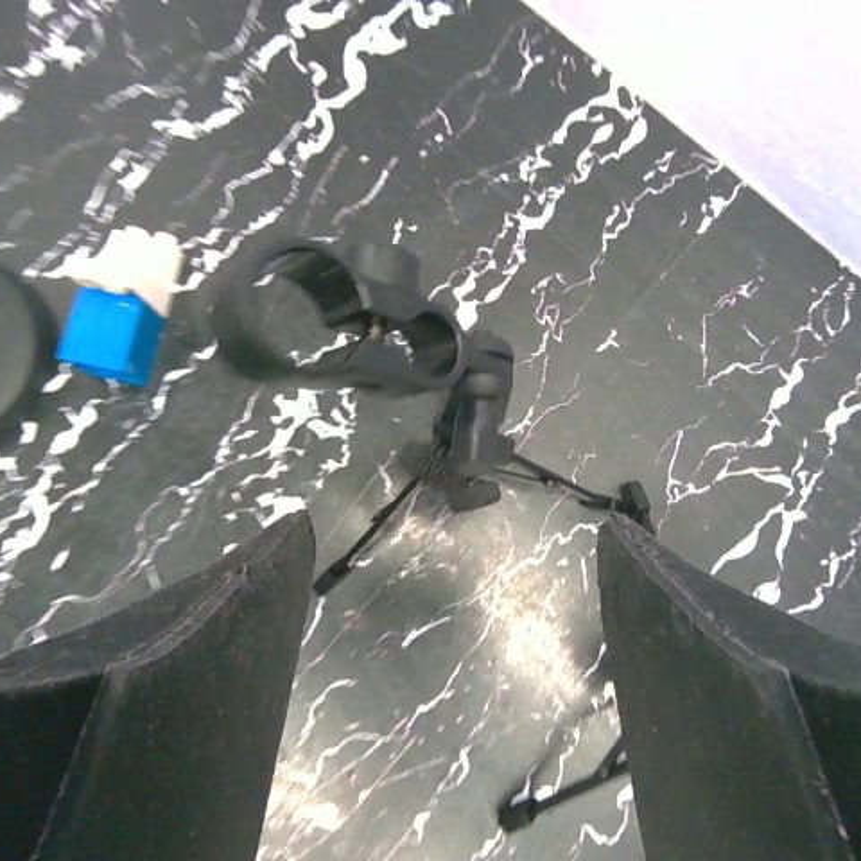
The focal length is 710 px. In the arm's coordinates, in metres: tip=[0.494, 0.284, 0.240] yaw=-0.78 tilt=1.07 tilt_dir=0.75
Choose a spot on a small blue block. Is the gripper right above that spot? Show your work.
Small blue block: at (110, 339)
Spot straight below the gripper: (431, 563)
Error right in the image ≈ -0.159 m
Error up in the image ≈ 0.106 m
Image right, in the arm's axes = (cos(yaw), sin(yaw)) = (cos(-0.78), sin(-0.78)) = (0.711, -0.703)
Image up, in the arm's axes = (-sin(yaw), cos(yaw)) = (0.703, 0.711)
Move = error right × image right + error up × image up = -0.159 × (0.711, -0.703) + 0.106 × (0.703, 0.711) = (-0.039, 0.187) m
New position = tip + move = (0.494, 0.284) + (-0.039, 0.187) = (0.455, 0.471) m
Length of the move = √((-0.039)² + 0.187²) = 0.191 m
Lined up (within 0.02 m)? 0.191 ≥ 0.02, so no
